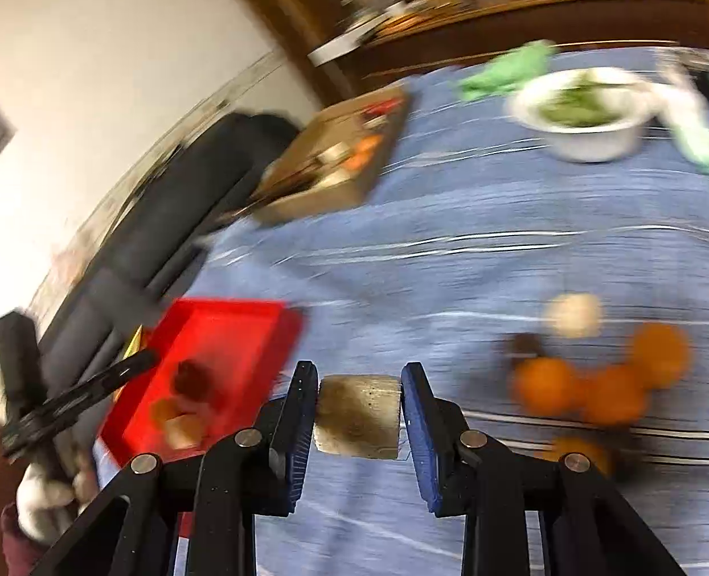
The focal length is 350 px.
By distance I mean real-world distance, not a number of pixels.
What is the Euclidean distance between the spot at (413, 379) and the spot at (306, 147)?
approximately 60.0 centimetres

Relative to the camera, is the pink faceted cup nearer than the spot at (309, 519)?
no pink faceted cup visible

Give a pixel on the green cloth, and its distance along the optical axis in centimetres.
(503, 70), 40.9 centimetres

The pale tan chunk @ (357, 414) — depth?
approximately 11.1 centimetres

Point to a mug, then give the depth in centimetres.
no mug visible

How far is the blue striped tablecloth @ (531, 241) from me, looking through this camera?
approximately 24.4 centimetres

